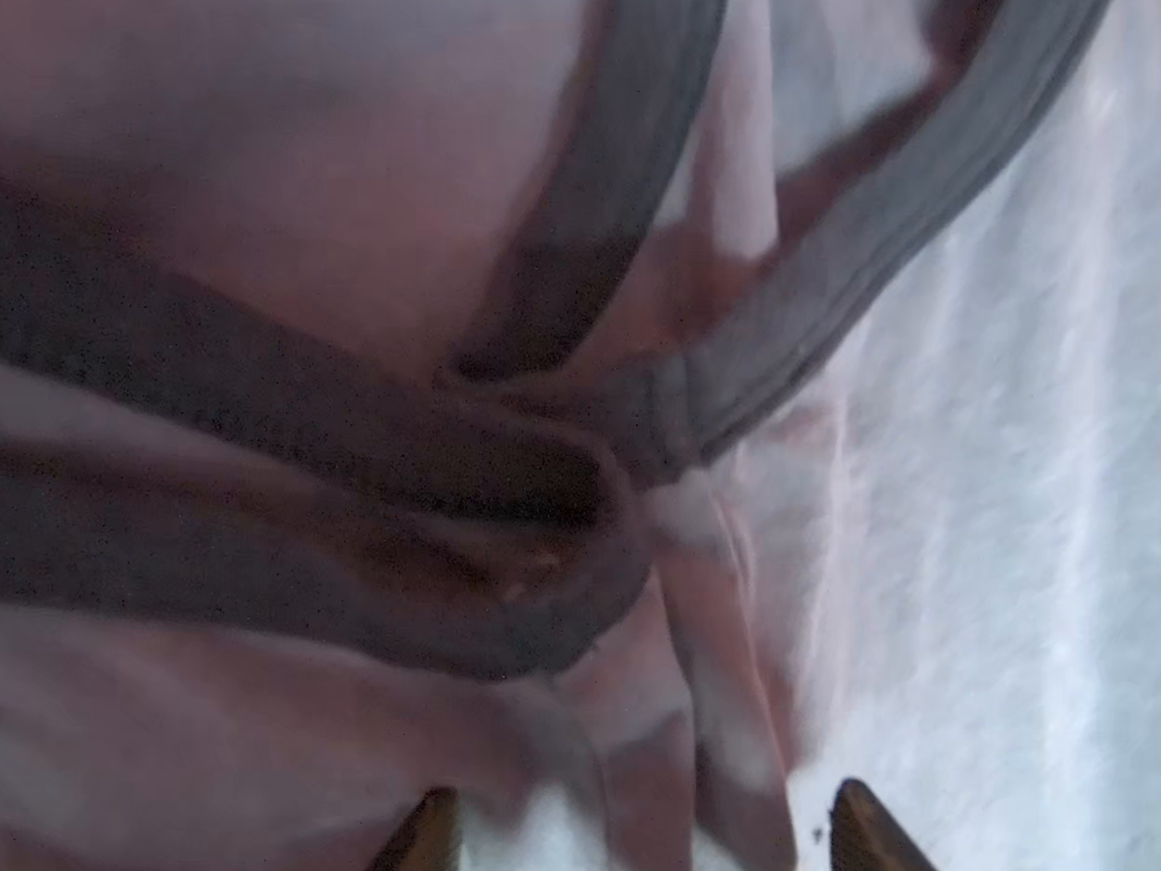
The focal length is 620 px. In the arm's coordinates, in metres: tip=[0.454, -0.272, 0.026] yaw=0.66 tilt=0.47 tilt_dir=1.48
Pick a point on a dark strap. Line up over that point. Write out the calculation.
Dark strap: at (655, 103)
Spot straight below the gripper: (611, 761)
Error right in the picture ≈ 0.008 m
Error up in the picture ≈ 0.101 m
Picture right, in the arm's axes = (cos(yaw), sin(yaw)) = (cos(0.66), sin(0.66)) = (0.790, 0.613)
Picture up, in the arm's axes = (-sin(yaw), cos(yaw)) = (-0.613, 0.790)
Move = error right × picture right + error up × picture up = 0.008 × (0.790, 0.613) + 0.101 × (-0.613, 0.790) = (-0.056, 0.085) m
Goal = tip + move = (0.454, -0.272) + (-0.056, 0.085) = (0.398, -0.187) m
Length of the move = √((-0.056)² + 0.085²) = 0.102 m
Lined up to begin with (within 0.02 m)? 0.102 ≥ 0.02, so no
